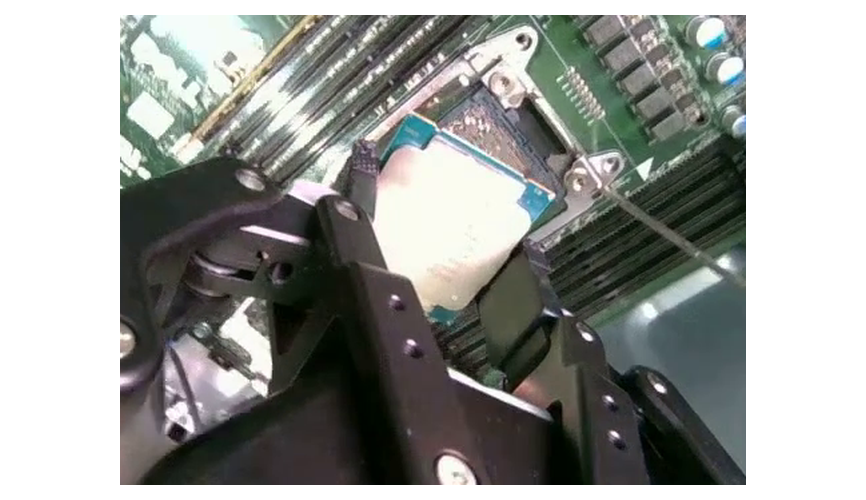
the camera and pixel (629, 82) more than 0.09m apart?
Yes
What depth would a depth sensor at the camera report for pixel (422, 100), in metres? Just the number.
0.183
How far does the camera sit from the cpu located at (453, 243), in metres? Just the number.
0.146
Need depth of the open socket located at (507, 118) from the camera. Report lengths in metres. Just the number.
0.185
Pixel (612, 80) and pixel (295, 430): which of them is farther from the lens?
pixel (612, 80)
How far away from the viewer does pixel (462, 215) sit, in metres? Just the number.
0.142
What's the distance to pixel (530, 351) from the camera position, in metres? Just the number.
0.126
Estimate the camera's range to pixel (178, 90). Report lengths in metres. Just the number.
0.181
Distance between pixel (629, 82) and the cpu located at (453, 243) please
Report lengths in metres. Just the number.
0.083
